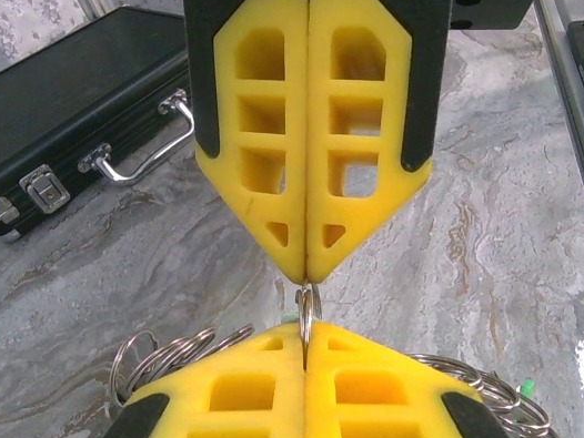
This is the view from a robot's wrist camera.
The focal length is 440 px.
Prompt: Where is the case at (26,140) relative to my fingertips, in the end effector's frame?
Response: 23.5 centimetres to the left, 5.2 centimetres down, 27.7 centimetres forward.

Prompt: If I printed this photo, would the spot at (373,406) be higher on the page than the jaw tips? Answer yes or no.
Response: No.

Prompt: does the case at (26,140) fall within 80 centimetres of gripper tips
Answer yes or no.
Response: Yes.

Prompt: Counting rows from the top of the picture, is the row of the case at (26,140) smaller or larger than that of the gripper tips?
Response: Smaller.

